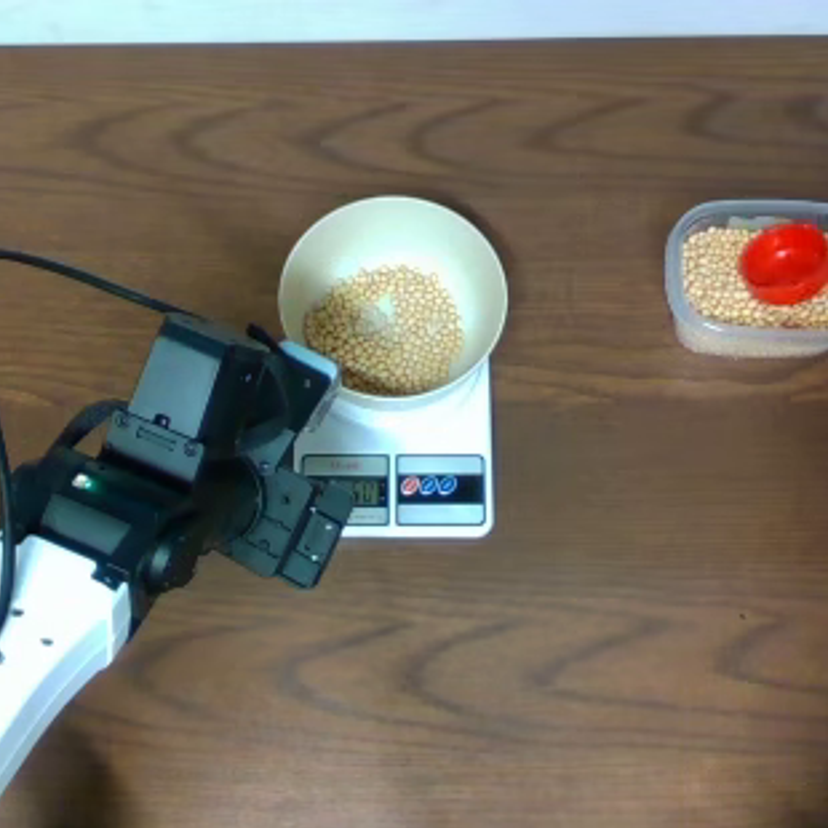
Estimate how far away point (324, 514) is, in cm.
72.4
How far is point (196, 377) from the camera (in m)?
0.583
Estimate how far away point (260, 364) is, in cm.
61.1
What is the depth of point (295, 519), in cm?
70.2
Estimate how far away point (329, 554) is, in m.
0.718
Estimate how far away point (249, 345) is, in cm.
60.1
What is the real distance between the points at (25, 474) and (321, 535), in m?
0.212
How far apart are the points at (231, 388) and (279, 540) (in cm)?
13.2
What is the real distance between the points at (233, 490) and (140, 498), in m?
0.119
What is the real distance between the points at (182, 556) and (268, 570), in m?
0.150
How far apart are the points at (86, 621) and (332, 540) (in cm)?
23.5
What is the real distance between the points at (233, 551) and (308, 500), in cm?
5.6
